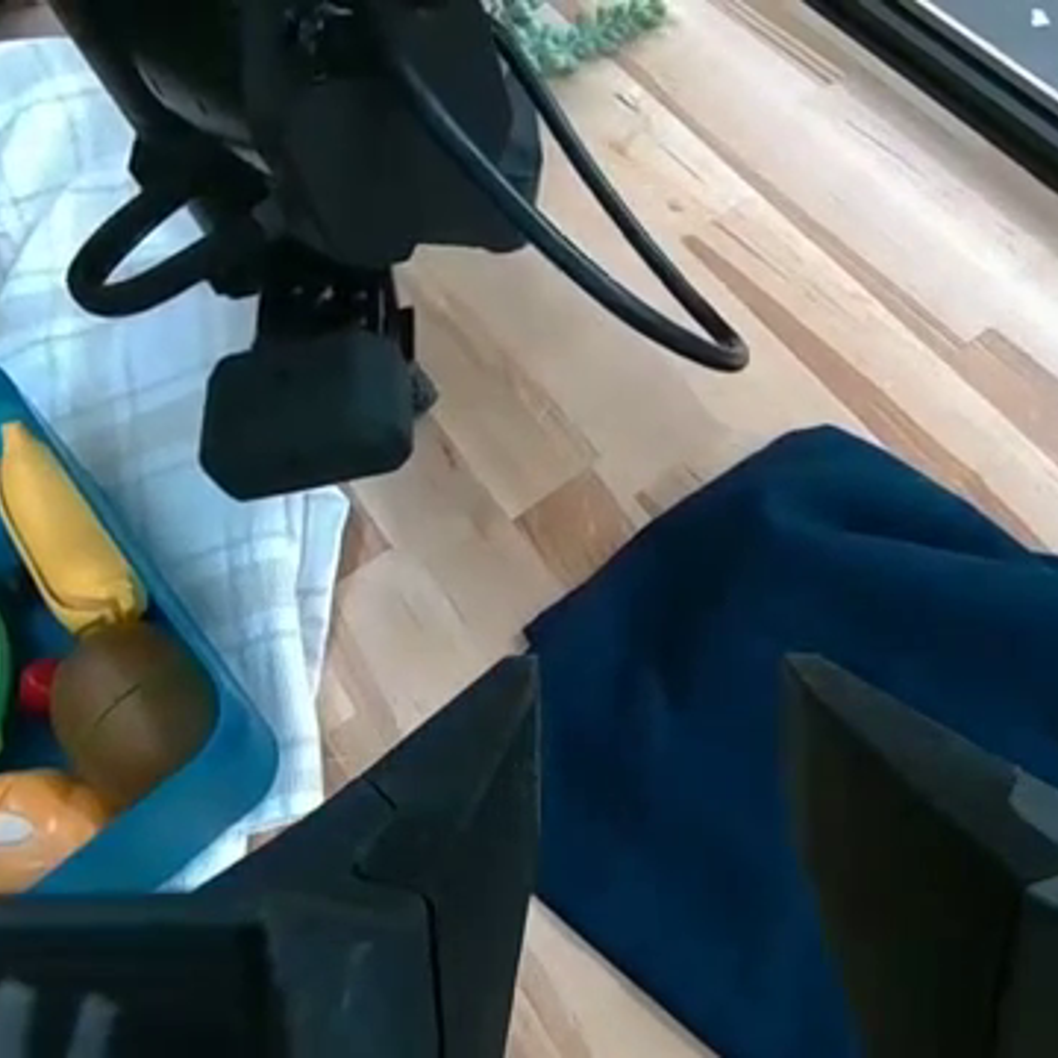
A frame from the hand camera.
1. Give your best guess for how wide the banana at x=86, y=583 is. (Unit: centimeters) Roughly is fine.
3 centimeters wide.
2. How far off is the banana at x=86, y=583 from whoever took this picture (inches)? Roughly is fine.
The banana at x=86, y=583 sits about 13 inches away.
